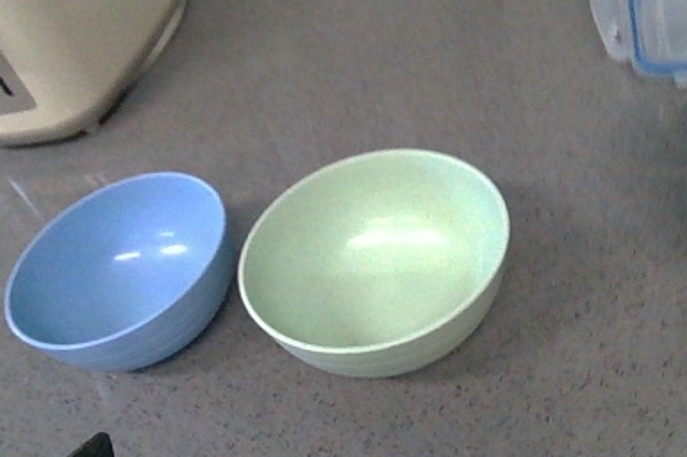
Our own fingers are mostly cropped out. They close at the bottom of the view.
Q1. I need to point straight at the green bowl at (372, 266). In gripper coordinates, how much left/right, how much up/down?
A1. You'd move 1.2 cm to the right and 11.8 cm down.

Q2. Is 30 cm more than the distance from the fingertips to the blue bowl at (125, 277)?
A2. no

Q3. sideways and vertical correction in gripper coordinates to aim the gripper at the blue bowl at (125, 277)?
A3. To center the blue bowl at (125, 277) on the tool axis, the gripper moves 13.8 cm to the left and 14.1 cm down.

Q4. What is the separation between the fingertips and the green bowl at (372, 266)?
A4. Around 30.2 cm, I'd say.

